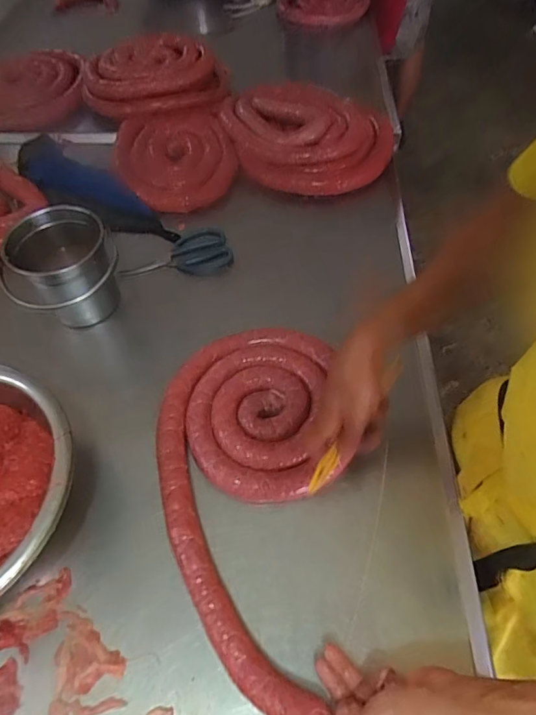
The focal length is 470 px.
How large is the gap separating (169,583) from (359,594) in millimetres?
210

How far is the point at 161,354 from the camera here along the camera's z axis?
0.799 metres

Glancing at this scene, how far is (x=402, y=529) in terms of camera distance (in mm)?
577

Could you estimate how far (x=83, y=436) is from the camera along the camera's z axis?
0.734 meters

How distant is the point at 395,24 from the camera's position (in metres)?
1.811

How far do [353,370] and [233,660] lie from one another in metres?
0.303

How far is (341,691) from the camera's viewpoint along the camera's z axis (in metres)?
0.427

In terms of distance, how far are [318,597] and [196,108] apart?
37.72 inches

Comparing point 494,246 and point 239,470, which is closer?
point 494,246

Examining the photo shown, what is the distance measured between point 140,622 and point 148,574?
0.047 meters

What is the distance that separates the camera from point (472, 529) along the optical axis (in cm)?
52.7

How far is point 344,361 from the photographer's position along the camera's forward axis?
485mm

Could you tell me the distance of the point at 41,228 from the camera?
687mm

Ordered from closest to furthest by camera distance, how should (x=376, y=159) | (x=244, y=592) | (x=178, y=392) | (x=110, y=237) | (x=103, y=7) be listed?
(x=244, y=592), (x=178, y=392), (x=110, y=237), (x=376, y=159), (x=103, y=7)

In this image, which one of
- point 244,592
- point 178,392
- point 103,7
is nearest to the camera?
point 244,592

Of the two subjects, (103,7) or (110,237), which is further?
(103,7)

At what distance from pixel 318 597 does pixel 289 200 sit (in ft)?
2.195

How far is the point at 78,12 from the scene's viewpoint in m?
1.454

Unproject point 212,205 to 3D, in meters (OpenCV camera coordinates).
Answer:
(-0.103, -0.283, 0.878)

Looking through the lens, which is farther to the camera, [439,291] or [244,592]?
[244,592]

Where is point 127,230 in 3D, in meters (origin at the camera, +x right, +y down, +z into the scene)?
(-0.250, -0.225, 0.839)

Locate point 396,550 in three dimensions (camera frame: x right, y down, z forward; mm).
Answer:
(152, 228, 557)

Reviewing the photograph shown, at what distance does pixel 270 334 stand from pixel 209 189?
368 millimetres
